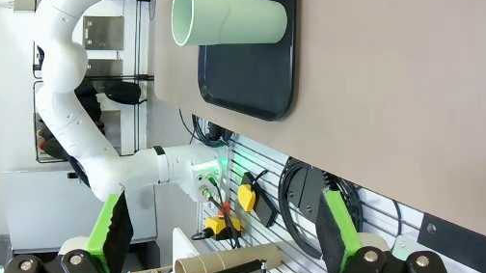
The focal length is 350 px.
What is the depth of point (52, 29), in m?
0.751
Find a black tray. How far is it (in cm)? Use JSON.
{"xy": [244, 78], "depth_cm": 63.7}
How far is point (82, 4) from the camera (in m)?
0.766
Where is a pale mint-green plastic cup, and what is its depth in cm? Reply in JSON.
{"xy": [209, 16], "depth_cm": 44.8}
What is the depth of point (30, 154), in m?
3.987
